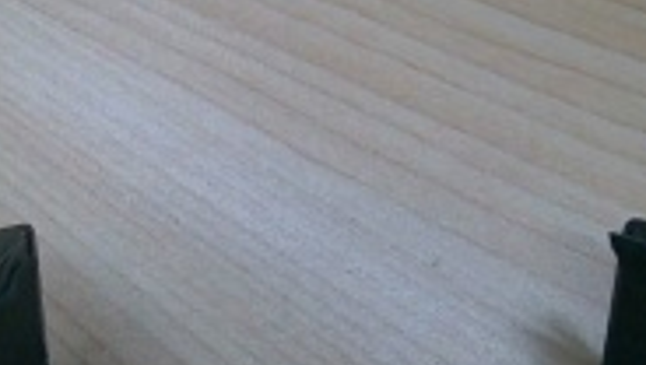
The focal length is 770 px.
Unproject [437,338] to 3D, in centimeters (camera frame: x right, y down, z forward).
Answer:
(1.6, 2.2, 10.6)

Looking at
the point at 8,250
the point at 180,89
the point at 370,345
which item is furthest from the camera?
the point at 180,89

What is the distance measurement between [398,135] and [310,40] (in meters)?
0.024

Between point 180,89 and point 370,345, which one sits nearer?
point 370,345

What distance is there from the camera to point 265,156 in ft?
0.393

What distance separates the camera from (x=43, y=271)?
0.107 m

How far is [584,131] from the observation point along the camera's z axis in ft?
0.416

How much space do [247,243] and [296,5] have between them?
4.9 cm

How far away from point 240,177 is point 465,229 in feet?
0.114

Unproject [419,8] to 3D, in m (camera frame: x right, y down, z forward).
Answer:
(0.017, -0.031, 0.139)

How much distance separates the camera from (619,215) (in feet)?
0.390

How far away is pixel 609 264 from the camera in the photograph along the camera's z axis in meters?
0.114

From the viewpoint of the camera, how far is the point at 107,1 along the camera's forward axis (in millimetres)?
135

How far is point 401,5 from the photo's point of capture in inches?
5.47

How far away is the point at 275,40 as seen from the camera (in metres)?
0.133

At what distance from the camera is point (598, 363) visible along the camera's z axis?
0.106 meters

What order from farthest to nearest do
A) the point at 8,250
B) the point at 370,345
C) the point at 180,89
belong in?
the point at 180,89 → the point at 370,345 → the point at 8,250

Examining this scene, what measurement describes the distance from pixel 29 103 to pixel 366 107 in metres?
0.055

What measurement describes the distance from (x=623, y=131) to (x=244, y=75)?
0.204ft

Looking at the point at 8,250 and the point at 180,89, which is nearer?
the point at 8,250

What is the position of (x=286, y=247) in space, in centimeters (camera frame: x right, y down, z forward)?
(-0.6, 1.0, 11.2)

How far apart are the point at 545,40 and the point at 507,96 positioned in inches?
0.59

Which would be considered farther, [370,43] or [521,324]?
[370,43]
